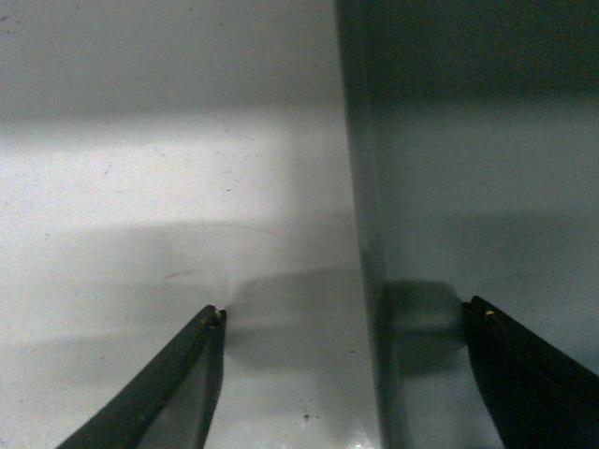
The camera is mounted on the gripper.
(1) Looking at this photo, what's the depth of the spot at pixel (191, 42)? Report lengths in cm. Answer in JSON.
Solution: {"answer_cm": 11.3}
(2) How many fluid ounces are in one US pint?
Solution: 16 fluid ounces
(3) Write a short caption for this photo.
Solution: Gripper fingers near a pale, shadowed surface
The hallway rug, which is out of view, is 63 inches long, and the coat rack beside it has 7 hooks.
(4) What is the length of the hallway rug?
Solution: 63 inches
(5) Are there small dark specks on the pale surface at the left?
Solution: Yes, a few small dark specks are scattered on it.
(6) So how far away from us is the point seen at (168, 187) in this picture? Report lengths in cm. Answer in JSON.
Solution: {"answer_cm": 11.0}
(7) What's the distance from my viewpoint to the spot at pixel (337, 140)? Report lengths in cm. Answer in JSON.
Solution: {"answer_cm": 11.3}
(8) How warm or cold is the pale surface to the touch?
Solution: I can't tell its temperature from a photo.
